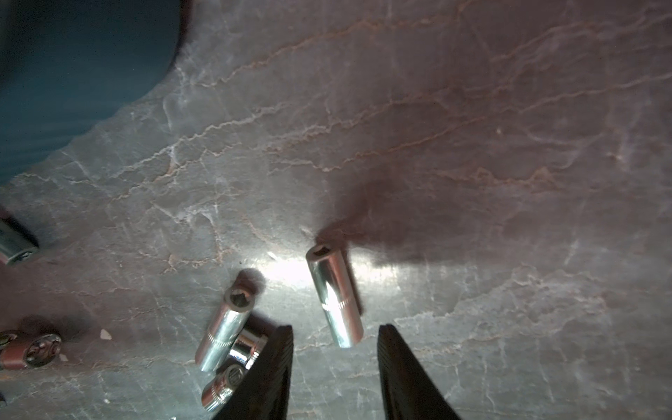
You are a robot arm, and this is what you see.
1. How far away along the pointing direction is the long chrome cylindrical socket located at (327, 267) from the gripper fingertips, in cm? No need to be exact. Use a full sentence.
To be level with the long chrome cylindrical socket located at (327, 267), the gripper must still advance 2 cm.
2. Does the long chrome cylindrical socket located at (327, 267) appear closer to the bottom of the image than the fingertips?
No.
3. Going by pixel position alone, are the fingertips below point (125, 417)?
No.
